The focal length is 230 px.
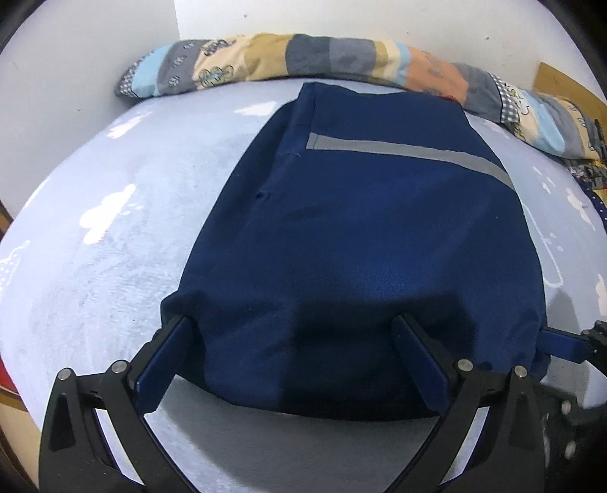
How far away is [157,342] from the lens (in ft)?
0.253

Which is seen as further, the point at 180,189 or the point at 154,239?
the point at 180,189

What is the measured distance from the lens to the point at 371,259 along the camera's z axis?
0.111 meters

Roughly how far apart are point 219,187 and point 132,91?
0.699 meters

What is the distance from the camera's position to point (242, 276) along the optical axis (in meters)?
0.111

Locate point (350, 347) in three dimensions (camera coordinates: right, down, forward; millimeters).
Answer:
(26, 44, 95)

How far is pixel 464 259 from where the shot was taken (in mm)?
108

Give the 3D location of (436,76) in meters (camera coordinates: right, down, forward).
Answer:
(0.354, -0.422, 0.371)

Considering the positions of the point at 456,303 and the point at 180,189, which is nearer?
the point at 456,303

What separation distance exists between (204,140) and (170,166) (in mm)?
65

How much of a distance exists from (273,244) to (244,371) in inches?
2.51

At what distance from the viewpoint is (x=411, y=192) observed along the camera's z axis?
134mm

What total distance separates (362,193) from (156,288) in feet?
0.500

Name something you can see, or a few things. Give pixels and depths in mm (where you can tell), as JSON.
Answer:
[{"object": "long patchwork pillow", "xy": [341, 60], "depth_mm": 414}, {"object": "light blue bed sheet", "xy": [95, 265], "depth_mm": 160}, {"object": "navy garment", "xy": [360, 235], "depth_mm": 119}, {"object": "wooden board", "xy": [561, 85]}]

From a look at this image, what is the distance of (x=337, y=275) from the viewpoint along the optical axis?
0.107m

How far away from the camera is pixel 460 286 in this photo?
3.99 inches

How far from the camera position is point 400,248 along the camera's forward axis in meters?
0.114

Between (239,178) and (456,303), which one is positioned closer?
(456,303)
